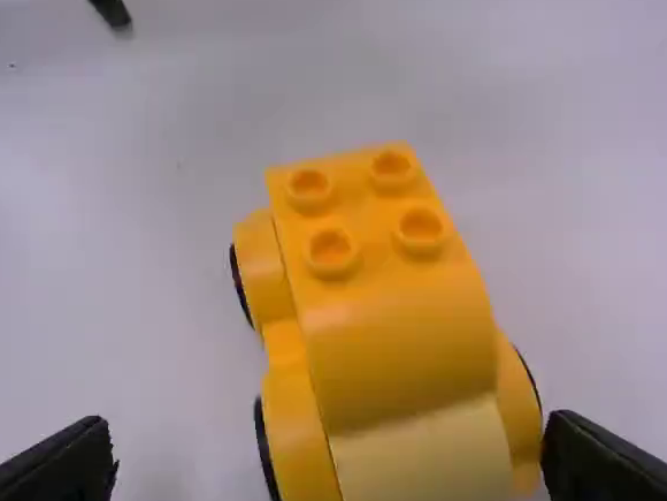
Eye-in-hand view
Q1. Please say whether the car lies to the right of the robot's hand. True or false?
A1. true

